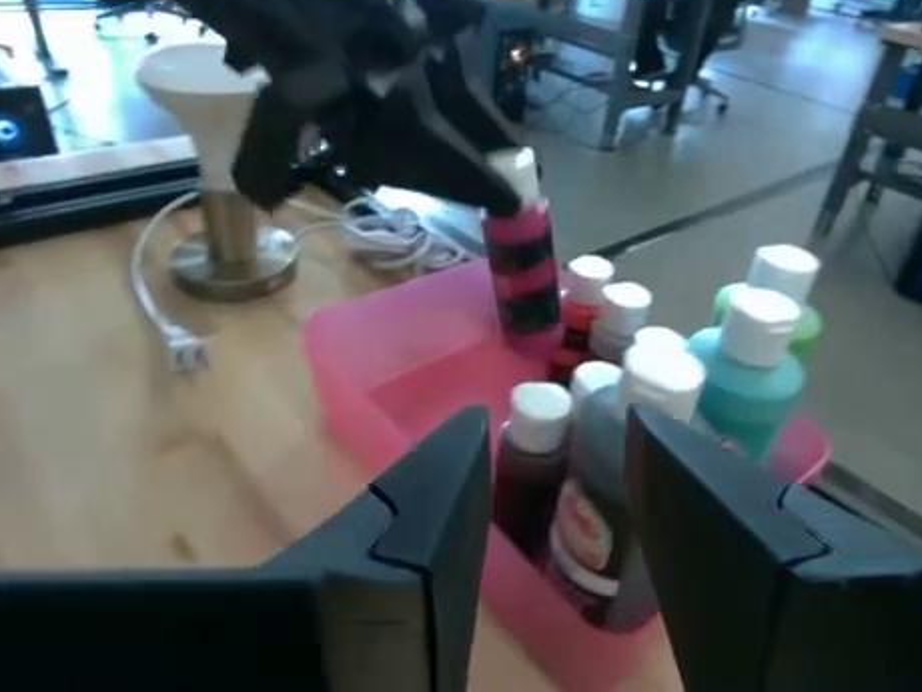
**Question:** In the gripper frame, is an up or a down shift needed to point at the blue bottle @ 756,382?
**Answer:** Down.

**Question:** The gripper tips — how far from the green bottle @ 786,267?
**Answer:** 217 millimeters.

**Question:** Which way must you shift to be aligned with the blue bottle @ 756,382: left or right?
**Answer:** Right.

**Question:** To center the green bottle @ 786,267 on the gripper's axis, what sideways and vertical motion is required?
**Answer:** Right 112 millimeters; down 22 millimeters.

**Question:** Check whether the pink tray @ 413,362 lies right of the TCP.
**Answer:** No.

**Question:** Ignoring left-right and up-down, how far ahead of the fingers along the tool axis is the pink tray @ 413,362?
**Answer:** 316 millimeters.

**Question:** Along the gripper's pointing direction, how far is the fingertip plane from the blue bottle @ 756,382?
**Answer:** 140 millimeters.

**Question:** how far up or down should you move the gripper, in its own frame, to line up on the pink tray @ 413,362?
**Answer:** Down 127 millimeters.

